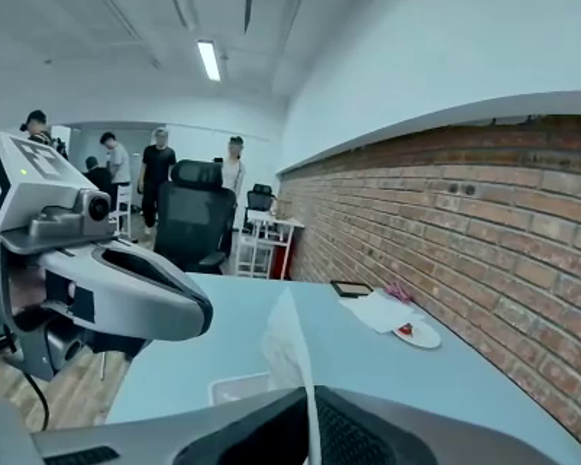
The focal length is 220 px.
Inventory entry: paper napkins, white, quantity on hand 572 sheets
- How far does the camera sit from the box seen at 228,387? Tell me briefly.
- Somewhere near 0.21 m.
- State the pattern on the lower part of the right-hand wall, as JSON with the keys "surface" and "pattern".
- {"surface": "lower right-hand wall", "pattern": "rows of brick"}
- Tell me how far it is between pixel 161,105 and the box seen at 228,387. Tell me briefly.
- 5.64 m or so.
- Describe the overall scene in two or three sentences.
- A robot gripper holds a thin white sheet above a pale blue table, with another robotic arm on the left. A white plate and a dark-framed object sit near the wall on the right. Several people and office chairs are in the background of the room.
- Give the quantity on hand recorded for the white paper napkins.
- The recorded quantity on hand is 572 sheets.
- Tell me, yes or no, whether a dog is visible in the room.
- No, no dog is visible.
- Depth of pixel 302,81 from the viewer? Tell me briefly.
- Maybe 3.62 m.
